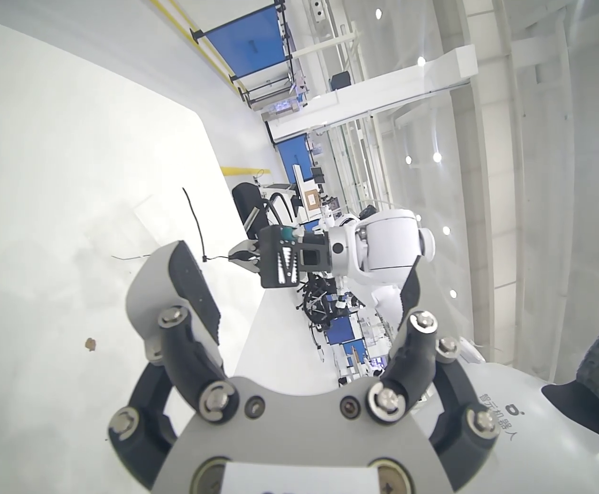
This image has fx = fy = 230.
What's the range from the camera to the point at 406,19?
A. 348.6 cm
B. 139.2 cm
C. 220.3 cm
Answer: A.
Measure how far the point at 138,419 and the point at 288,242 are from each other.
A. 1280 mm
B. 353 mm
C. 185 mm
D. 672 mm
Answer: C.
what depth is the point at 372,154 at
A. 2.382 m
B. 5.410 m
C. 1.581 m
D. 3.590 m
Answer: B.
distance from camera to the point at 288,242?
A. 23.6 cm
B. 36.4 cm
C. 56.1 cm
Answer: A.
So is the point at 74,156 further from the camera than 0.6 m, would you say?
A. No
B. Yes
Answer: A.
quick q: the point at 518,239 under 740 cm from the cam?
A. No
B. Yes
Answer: B.
